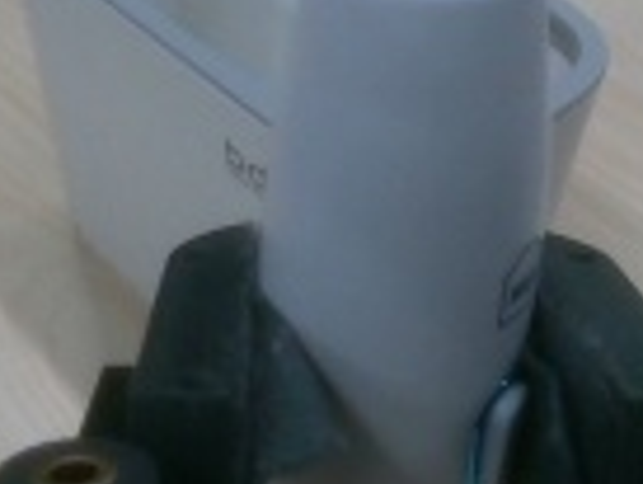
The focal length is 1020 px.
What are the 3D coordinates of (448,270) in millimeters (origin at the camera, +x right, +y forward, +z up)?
(10, 84, -2)

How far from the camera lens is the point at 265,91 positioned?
0.654ft

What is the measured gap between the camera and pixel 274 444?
90 millimetres

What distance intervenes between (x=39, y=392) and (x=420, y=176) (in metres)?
0.226

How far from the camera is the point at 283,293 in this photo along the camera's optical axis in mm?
90

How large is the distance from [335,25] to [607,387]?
0.034 m

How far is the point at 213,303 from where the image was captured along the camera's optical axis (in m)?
0.087

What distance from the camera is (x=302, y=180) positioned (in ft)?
0.276

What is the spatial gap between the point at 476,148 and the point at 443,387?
2.3 cm

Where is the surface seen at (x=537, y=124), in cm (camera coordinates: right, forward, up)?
(1.7, 8.3, 0.9)

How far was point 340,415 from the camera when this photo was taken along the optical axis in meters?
0.092

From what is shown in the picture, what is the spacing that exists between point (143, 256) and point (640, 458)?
8.77 inches

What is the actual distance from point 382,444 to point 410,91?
0.110ft

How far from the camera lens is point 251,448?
7.8 centimetres

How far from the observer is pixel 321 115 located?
3.16 inches

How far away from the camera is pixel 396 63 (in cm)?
7.6

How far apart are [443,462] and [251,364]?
0.024 meters

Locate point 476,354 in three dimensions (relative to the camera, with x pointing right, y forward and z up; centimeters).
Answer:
(1.3, 8.9, -1.0)
